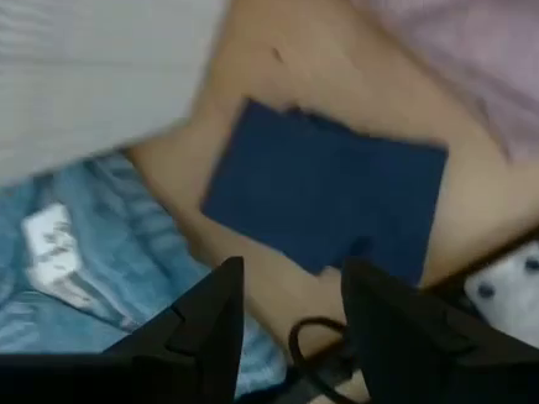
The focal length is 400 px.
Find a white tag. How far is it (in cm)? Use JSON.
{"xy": [46, 226], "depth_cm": 28.3}
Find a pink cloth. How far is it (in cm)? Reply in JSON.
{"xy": [535, 41], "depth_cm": 20.1}
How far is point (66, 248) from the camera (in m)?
0.28
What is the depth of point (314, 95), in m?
0.28
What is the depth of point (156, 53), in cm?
20.7
